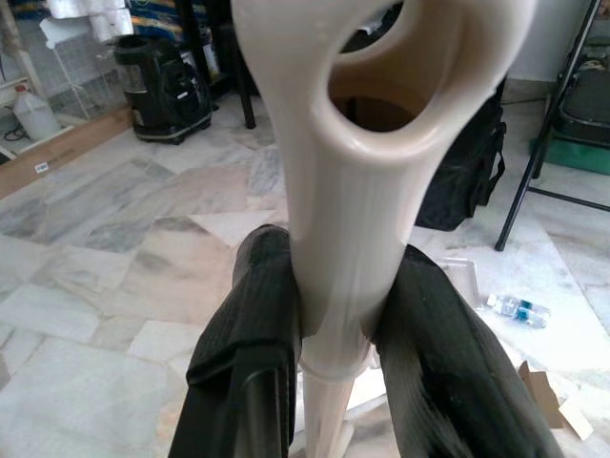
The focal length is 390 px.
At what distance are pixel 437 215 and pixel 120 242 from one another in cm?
96.3

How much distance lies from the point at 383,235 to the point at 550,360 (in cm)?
94.0

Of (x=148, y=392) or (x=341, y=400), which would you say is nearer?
(x=341, y=400)

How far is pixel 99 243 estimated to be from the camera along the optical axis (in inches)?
47.22

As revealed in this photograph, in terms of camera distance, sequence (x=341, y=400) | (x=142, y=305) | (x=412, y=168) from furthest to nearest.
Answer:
(x=142, y=305)
(x=341, y=400)
(x=412, y=168)

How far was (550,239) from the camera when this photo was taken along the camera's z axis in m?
1.055

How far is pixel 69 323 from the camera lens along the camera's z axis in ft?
3.204

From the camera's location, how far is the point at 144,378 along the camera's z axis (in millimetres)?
851

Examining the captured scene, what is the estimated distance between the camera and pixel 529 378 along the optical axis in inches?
26.56

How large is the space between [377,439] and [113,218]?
106.3cm

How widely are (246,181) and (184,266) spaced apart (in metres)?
0.422

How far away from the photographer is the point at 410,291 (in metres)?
0.072

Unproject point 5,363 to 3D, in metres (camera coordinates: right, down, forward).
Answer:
(-0.720, 0.329, 0.913)

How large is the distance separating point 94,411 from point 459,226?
1.031 metres

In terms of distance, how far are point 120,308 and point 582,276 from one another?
3.891 feet

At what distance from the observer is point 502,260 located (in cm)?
100.9

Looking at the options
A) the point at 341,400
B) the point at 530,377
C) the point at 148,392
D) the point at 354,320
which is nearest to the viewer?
the point at 354,320

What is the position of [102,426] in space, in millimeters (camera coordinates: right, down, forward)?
(-422, 416, 786)

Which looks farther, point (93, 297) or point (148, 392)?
point (93, 297)

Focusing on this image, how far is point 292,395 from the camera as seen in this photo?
0.068 m

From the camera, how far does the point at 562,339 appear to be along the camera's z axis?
0.834 m

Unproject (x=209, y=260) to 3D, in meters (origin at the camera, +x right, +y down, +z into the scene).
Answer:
(-0.279, 0.100, 1.097)

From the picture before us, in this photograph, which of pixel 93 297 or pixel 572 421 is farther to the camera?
pixel 93 297
